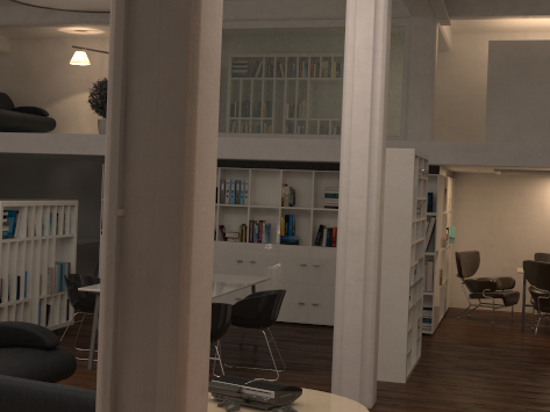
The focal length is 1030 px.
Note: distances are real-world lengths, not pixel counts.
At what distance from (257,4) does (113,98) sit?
13.2m

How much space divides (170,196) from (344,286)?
6421 millimetres

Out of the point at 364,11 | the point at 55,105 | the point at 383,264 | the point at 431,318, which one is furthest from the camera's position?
the point at 55,105

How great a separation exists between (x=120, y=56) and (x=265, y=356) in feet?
31.0

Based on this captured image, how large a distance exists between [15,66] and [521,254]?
1142 centimetres

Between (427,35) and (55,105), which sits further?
(55,105)

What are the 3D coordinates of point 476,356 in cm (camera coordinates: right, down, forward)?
(270, 205, 1444)

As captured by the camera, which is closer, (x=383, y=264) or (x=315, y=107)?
(x=383, y=264)

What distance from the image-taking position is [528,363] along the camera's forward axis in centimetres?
1409

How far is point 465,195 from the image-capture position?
67.3ft

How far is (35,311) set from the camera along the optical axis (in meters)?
13.5

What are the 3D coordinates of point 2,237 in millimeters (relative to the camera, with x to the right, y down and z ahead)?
(-3395, 396, 12623)

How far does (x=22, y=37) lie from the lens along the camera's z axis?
22372 mm

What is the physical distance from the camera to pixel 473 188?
20.5 metres

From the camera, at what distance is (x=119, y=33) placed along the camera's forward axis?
4383mm

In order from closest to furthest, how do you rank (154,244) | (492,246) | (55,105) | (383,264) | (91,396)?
(154,244), (91,396), (383,264), (492,246), (55,105)

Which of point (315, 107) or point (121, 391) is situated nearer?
point (121, 391)

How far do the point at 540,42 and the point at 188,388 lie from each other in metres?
13.7

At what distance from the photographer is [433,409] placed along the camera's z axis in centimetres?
1078

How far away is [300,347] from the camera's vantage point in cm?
1439

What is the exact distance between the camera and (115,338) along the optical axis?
14.3 feet

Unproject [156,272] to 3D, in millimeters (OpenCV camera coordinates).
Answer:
(-503, 282, 4357)

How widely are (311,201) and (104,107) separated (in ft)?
14.2
